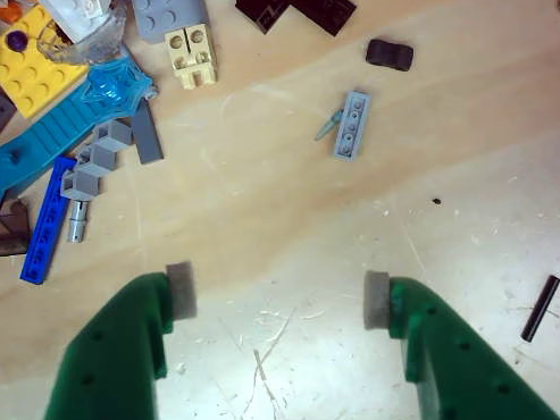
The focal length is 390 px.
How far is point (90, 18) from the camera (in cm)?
17.5
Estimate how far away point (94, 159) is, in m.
0.181
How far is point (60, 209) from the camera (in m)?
0.188
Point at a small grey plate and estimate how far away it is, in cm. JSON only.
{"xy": [351, 125], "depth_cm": 18.4}
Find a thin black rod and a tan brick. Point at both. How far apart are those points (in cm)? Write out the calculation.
Thin black rod: pixel (542, 309), depth ≈ 17.7 cm
Tan brick: pixel (191, 56), depth ≈ 18.2 cm
Difference in the image plane ≈ 19.6 cm
Depth difference = 18.2 - 17.7 = 0.5 cm
Total distance = √(difference in the image plane² + depth difference²) = √(19.6² + 0.5²) = 19.6 cm
